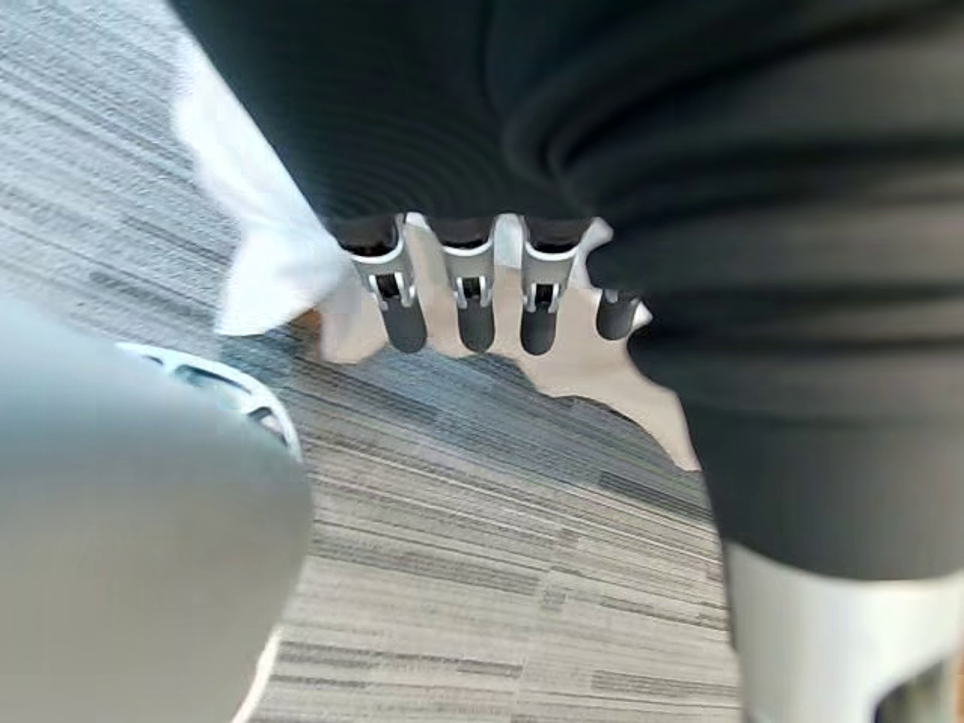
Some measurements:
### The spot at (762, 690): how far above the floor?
52.9cm

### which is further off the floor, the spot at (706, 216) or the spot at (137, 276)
the spot at (706, 216)

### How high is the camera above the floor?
57.3cm

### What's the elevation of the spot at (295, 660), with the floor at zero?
0.0cm

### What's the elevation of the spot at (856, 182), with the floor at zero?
54.9cm

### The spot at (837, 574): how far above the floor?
54.0cm

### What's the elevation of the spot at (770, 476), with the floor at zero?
53.5cm

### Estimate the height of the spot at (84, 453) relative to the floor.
41.8cm

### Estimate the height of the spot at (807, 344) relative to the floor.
54.3cm

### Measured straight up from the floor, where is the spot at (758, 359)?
53.8cm

